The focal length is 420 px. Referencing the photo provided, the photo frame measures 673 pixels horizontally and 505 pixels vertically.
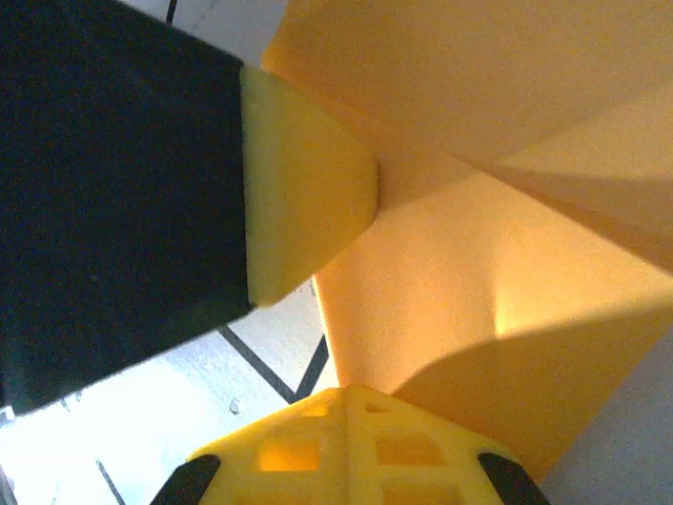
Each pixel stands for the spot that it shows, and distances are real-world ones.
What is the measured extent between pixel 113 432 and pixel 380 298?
0.141 m

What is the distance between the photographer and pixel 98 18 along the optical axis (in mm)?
48

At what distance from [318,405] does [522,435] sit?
0.038m

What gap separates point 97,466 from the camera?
17.6 centimetres

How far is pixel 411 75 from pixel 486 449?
70 millimetres

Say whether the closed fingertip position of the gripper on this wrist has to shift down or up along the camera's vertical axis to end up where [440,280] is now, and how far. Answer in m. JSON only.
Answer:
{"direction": "up", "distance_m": 0.030}

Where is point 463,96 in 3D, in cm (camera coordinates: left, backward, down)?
(-2.4, -7.8, -3.0)

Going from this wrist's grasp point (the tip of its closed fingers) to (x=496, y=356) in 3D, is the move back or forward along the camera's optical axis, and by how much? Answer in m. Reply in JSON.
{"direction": "back", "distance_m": 0.017}

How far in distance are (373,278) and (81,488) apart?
186 millimetres

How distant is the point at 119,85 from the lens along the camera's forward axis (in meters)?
0.050

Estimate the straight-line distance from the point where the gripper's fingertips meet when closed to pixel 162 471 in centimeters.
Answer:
9.3

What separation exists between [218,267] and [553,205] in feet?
0.182

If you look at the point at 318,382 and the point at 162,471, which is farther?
the point at 162,471

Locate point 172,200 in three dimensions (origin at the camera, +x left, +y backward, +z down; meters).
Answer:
(0.022, -0.055, -0.008)

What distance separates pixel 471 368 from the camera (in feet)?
0.259

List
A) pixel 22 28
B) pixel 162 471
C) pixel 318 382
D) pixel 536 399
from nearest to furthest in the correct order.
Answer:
pixel 22 28
pixel 536 399
pixel 318 382
pixel 162 471

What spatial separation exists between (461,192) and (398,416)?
43mm

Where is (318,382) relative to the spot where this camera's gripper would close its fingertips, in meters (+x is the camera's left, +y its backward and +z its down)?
(0.007, -0.009, -0.004)

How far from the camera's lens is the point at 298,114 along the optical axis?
6.3 centimetres

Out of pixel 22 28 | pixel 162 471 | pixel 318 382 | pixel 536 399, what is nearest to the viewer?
pixel 22 28

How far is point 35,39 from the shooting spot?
4.6 centimetres

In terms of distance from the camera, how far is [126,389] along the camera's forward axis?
158 mm

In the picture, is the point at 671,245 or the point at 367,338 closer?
the point at 671,245

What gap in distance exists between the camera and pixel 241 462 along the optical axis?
0.203ft

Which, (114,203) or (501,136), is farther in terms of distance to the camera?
(501,136)

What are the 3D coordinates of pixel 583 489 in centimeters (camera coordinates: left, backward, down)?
(-4.2, -6.9, 3.9)

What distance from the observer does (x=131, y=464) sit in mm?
159
